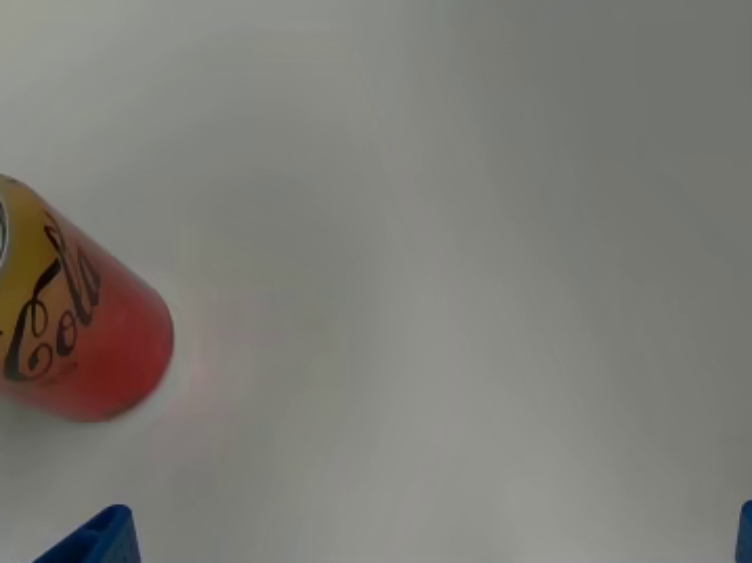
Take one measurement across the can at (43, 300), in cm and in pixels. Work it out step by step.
Actual size ≈ 6.4 cm
Edges: (11, 396), (70, 222)
Apparent size = sqrt((70 - 11)^2 + (396 - 222)^2) = 184 px
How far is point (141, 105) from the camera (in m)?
0.393
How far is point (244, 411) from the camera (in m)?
0.342
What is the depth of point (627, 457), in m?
0.328
